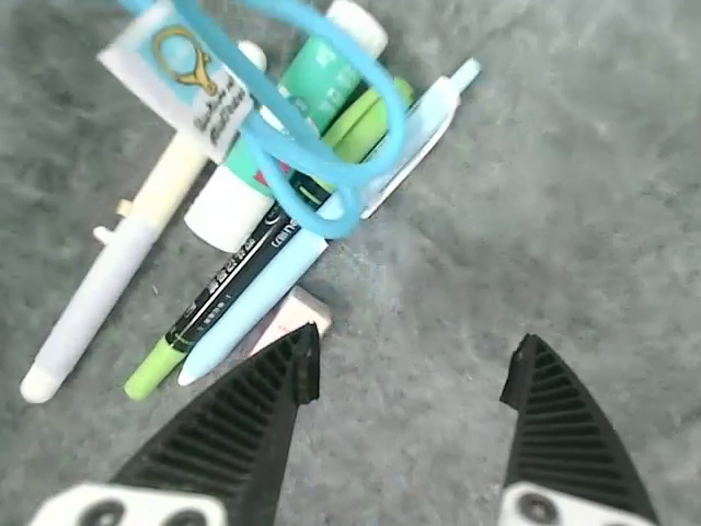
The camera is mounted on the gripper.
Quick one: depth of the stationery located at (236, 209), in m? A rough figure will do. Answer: 0.15 m.
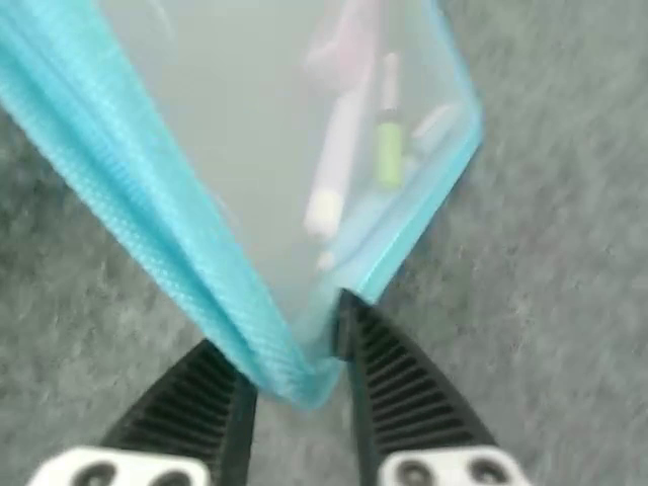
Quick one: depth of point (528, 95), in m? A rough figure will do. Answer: 0.25 m.
